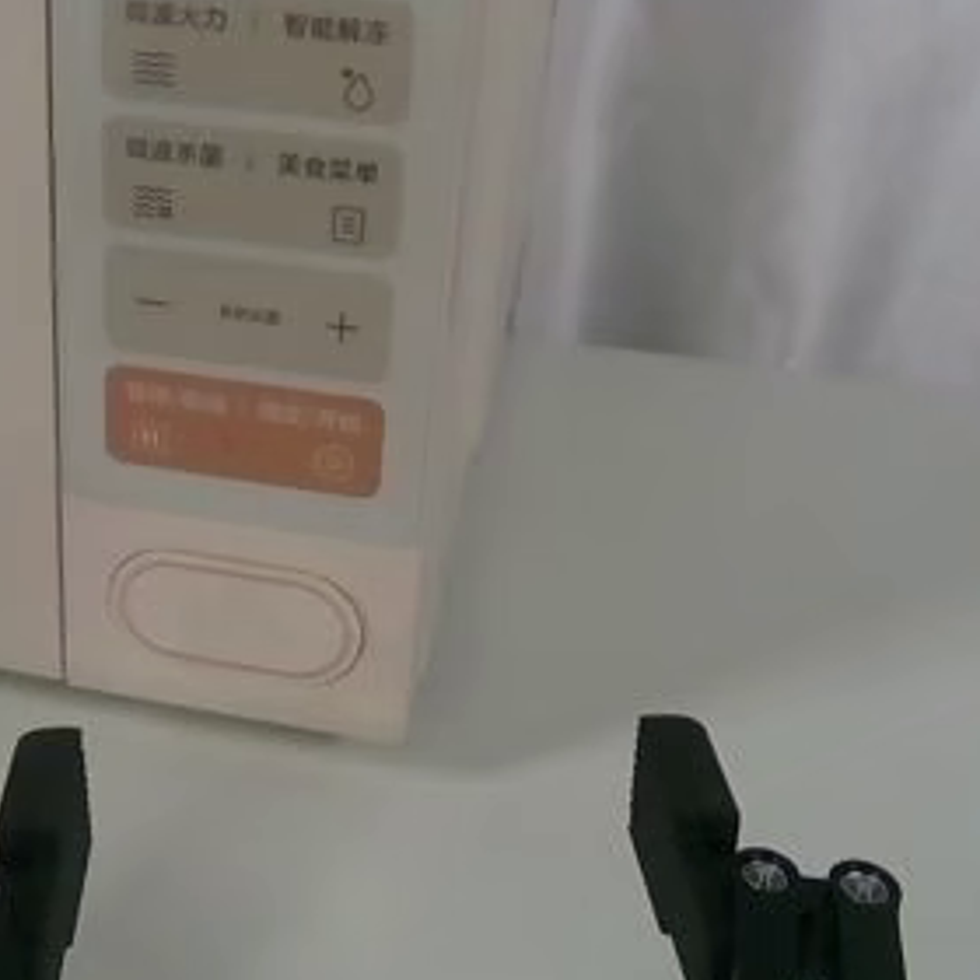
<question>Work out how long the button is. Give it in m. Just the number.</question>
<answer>0.057</answer>
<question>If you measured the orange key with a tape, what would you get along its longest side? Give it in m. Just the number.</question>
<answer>0.059</answer>
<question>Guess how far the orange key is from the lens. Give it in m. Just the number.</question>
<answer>0.285</answer>
